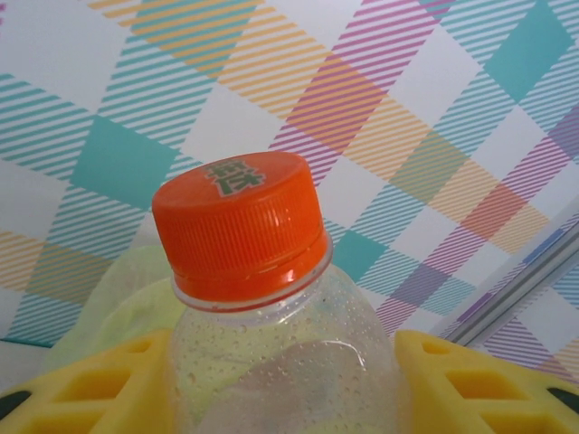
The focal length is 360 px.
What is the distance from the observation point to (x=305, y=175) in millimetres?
79

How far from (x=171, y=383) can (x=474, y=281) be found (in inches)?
28.34

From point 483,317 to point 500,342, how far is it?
5.5 cm

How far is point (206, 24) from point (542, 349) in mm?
768

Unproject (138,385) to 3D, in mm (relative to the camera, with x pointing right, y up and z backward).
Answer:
(-27, -31, -65)

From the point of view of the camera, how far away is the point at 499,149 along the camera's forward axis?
503 mm

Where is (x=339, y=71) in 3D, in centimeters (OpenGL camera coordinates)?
(6.0, 15.9, -38.5)

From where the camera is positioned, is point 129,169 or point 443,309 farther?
point 443,309

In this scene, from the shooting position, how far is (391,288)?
62.5 centimetres

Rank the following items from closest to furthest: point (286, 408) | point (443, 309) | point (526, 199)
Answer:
point (286, 408) < point (526, 199) < point (443, 309)

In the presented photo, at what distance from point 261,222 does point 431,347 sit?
0.049 m

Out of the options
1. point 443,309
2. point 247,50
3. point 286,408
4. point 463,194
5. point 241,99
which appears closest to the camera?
point 286,408

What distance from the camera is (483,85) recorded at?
438mm

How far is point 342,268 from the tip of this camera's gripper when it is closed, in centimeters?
48.2

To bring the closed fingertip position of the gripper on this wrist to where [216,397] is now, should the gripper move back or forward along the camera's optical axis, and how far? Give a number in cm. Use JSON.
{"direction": "back", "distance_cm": 1.8}

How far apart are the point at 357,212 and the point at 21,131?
1.324ft

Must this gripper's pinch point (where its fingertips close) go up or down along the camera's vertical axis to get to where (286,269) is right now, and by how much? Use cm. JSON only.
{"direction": "up", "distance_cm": 2.4}

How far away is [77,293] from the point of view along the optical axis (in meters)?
0.465

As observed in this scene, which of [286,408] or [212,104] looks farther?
[212,104]

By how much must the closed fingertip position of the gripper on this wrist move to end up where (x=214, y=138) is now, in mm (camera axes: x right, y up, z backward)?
(-78, 124, -302)

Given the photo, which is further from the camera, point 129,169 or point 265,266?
point 129,169

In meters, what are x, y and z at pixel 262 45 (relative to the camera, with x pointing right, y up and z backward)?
(-0.021, 0.172, -0.352)

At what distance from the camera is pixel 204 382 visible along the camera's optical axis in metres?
0.076

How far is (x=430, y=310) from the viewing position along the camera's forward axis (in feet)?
2.284

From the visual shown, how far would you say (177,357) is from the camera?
0.268 feet

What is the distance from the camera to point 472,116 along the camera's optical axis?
1.510ft

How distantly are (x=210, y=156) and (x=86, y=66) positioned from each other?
145 millimetres
